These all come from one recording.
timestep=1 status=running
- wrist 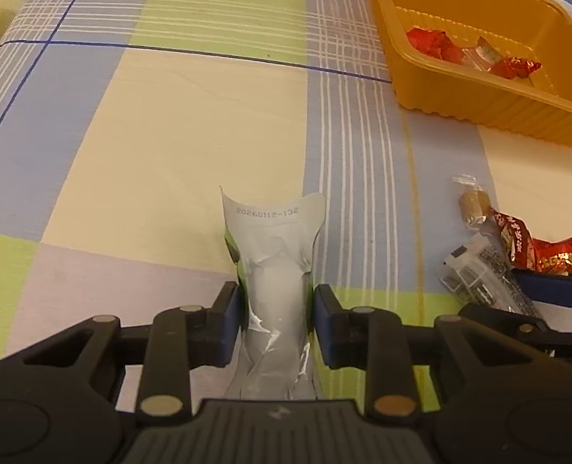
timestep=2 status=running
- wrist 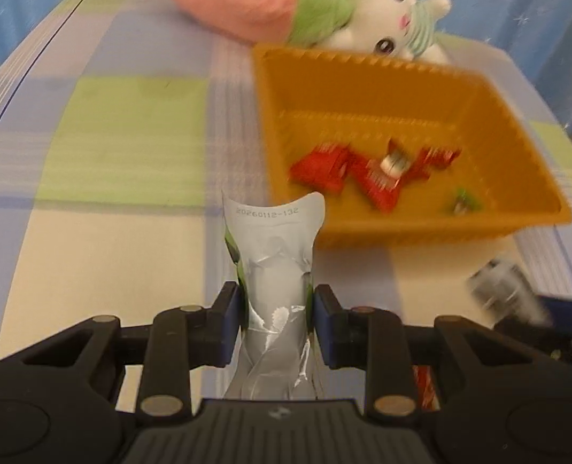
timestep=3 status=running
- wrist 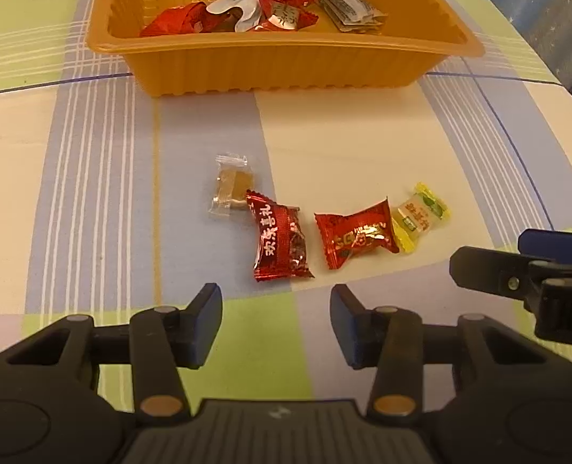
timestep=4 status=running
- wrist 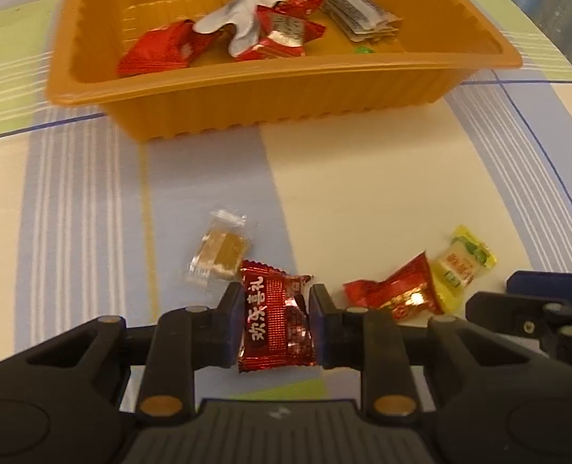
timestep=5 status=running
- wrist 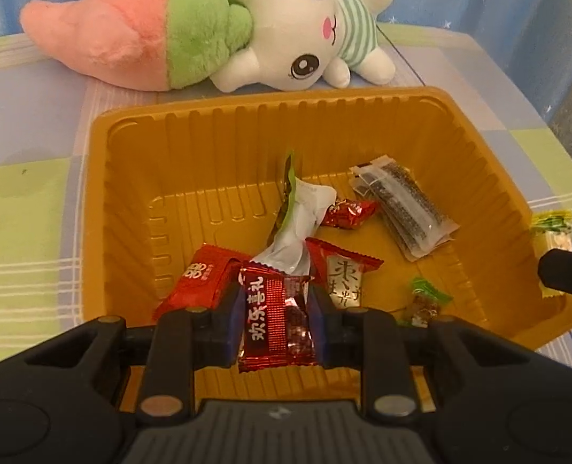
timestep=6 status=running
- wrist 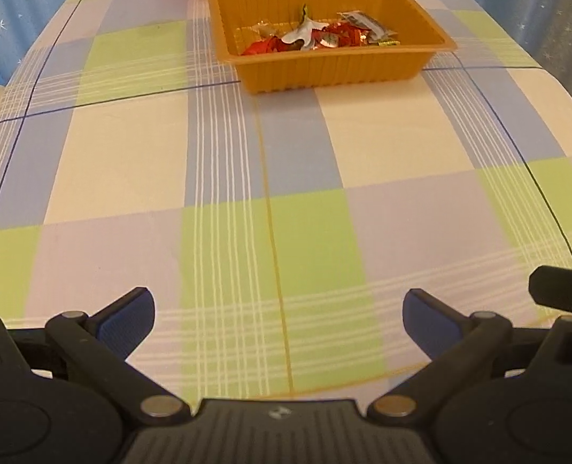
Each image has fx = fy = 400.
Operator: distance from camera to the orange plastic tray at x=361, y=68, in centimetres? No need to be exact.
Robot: 42cm
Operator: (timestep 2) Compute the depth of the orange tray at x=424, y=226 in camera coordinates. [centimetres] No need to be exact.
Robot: 26cm
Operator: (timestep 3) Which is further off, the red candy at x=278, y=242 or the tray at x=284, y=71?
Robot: the tray
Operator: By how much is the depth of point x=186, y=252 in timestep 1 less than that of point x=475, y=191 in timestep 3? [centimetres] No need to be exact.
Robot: 6cm
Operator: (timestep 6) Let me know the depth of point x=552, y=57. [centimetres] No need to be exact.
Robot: 109cm
